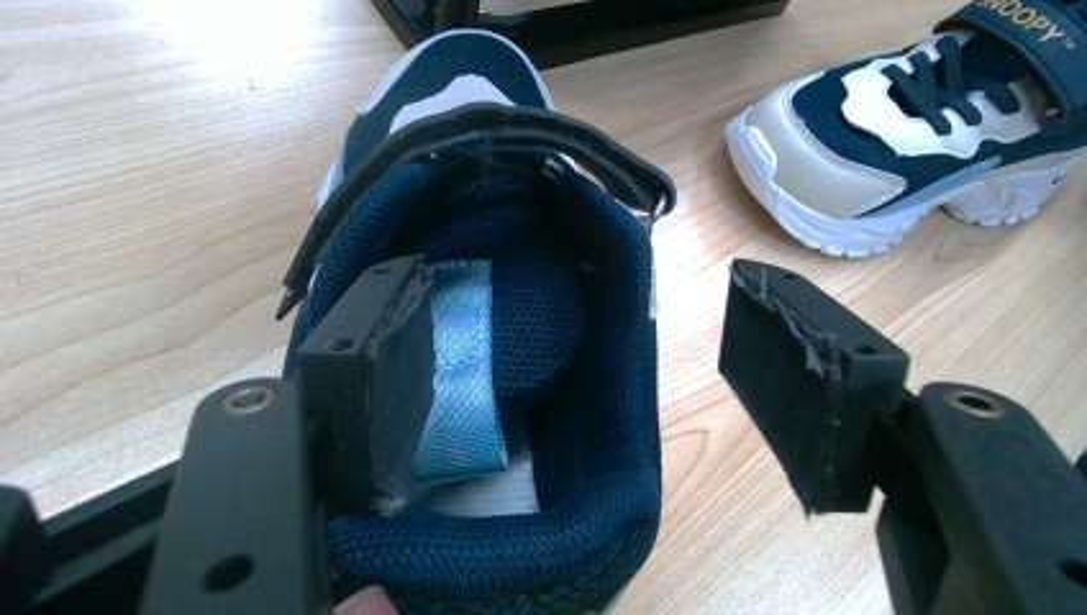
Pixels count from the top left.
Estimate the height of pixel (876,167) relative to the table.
Its height is 4.2 cm.

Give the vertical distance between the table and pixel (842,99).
It's 4.7 cm up.

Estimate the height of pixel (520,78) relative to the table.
Its height is 4.6 cm.

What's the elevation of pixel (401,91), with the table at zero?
Its height is 4.5 cm.

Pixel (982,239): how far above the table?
Its height is 0.0 cm.

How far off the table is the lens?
It's 17.3 cm up.

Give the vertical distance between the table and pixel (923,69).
Its height is 5.8 cm.

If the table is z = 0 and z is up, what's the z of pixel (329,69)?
It's 0.0 cm up.

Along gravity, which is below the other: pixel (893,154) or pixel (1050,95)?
Pixel (893,154) is lower.

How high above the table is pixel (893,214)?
Its height is 2.7 cm.

